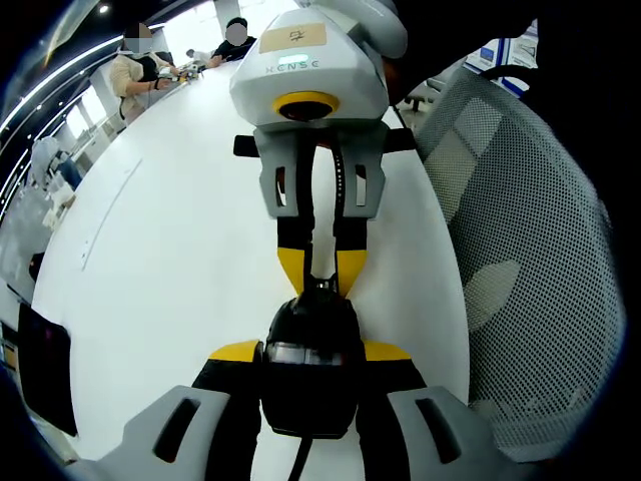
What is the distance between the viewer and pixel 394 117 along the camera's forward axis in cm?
32.2

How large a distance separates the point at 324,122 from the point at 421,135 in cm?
24.5

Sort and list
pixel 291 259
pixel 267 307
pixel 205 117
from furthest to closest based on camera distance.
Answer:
pixel 205 117 > pixel 267 307 > pixel 291 259

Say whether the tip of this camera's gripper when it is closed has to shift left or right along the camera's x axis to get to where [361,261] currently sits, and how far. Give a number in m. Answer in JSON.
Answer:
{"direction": "right", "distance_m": 0.028}

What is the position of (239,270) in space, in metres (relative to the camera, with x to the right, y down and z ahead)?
(-0.077, 0.025, 0.201)

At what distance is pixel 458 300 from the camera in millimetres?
167

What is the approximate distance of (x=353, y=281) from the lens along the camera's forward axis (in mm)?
159

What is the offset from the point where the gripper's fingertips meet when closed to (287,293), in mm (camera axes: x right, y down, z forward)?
(-30, -15, 71)

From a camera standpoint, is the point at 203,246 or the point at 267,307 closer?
the point at 267,307

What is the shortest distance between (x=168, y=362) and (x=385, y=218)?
27.6 centimetres

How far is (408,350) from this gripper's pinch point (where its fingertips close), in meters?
0.09

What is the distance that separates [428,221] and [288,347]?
0.20 meters

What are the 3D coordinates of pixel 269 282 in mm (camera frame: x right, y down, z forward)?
(-44, 35, 193)

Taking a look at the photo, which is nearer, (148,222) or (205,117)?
(148,222)

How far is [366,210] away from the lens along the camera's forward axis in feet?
0.45

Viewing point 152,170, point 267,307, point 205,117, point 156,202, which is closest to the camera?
point 267,307

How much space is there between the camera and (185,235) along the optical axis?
0.23 metres

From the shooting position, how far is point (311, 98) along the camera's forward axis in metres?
0.07

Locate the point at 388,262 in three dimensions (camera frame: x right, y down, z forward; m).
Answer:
(0.067, 0.016, 0.194)

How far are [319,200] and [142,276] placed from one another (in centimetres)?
24.8

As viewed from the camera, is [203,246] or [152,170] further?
[152,170]

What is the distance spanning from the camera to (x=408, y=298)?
17.4 cm

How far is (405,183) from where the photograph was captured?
0.795ft

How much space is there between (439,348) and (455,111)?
298 mm

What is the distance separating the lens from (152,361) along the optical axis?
151 millimetres

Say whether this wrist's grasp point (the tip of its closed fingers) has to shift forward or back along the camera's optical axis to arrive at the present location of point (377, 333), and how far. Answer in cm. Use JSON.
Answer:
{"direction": "forward", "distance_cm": 4.6}

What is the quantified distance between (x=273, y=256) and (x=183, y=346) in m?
0.13
